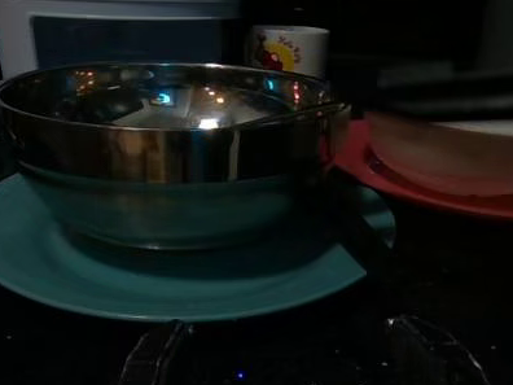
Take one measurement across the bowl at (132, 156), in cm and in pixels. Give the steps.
Physical size ~ 12.6 cm
Endpoints: (16, 156), (319, 156)
Size in pixels = 319 - 16 = 303 px
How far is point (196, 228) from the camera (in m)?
0.23
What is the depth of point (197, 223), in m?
0.22
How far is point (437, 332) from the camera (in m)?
0.10
